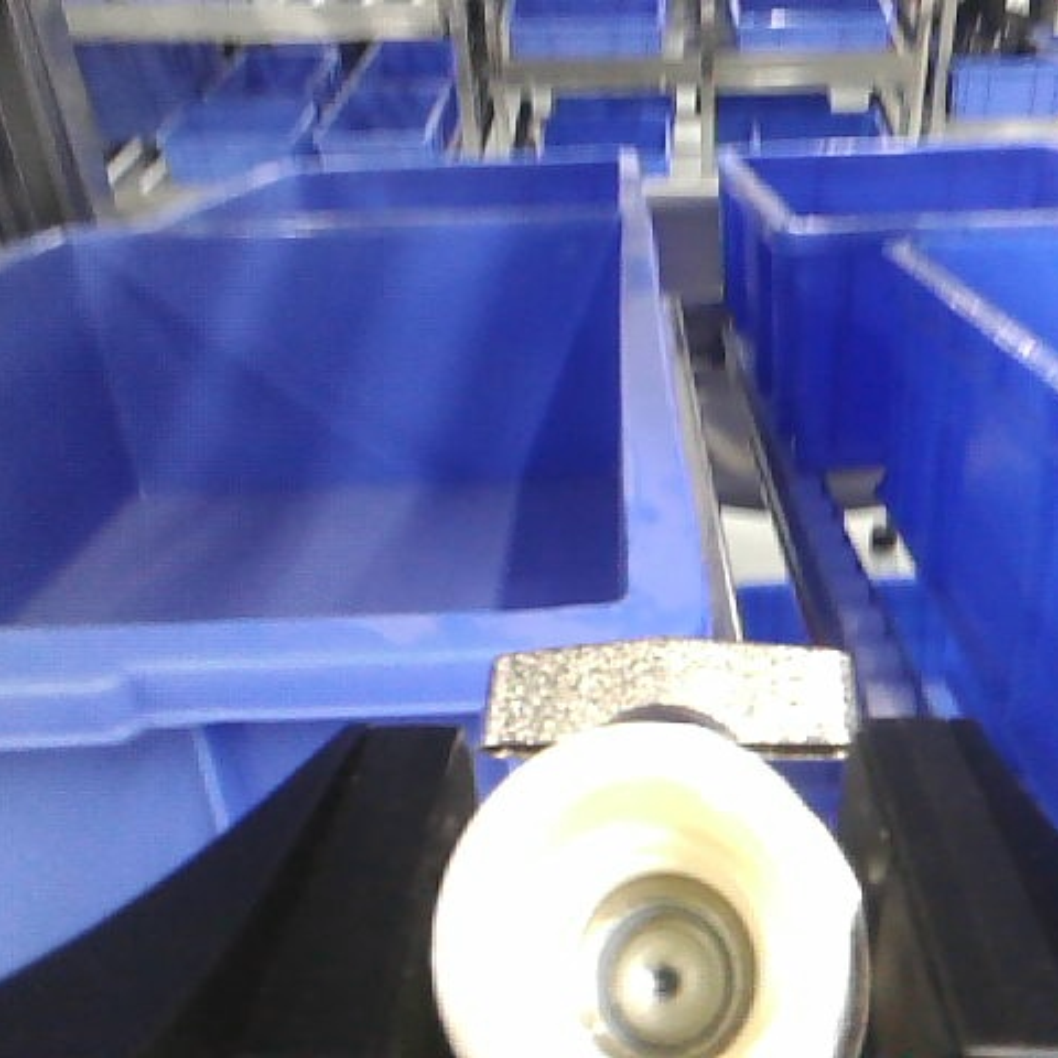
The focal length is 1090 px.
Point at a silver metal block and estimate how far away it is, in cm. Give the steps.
Location: (671, 695)
Edges: (488, 697), (854, 697)
Size in the image = 854 - 488 = 366 px
Physical size: about 3.6 cm
Distance = focal length * physical size / size in the image = 1090 * 3.6 / 366 = 10.7 cm
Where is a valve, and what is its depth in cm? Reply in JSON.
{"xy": [649, 893], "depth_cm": 9.1}
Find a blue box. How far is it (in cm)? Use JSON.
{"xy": [294, 664], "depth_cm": 21.9}
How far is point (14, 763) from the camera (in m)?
0.232
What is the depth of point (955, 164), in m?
0.979
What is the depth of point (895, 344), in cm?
63.8
